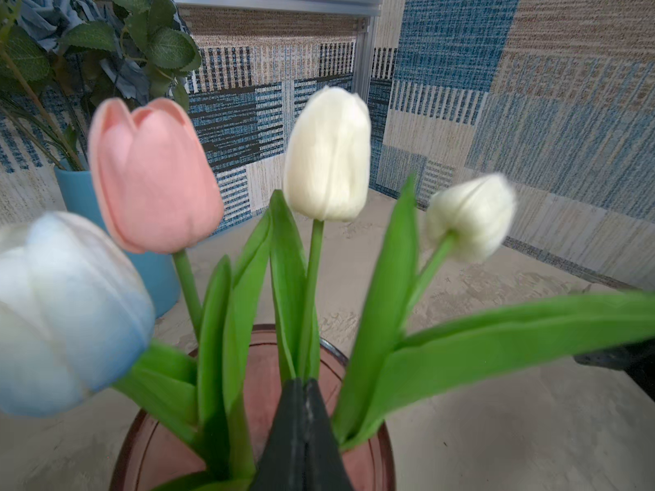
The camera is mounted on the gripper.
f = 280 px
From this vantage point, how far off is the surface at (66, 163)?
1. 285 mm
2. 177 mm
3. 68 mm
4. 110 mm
1
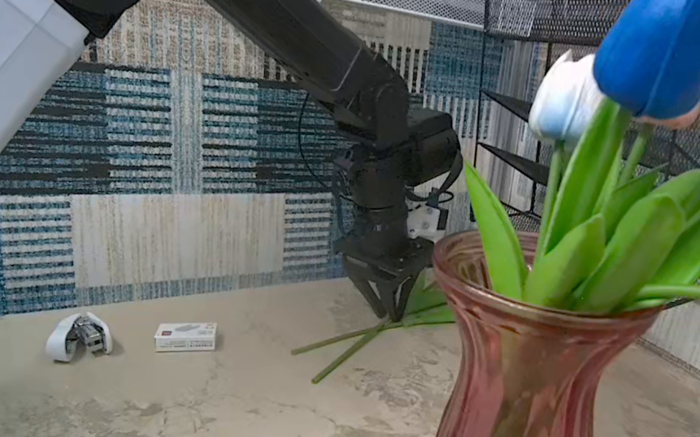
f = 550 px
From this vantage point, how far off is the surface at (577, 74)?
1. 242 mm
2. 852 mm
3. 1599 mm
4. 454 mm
1
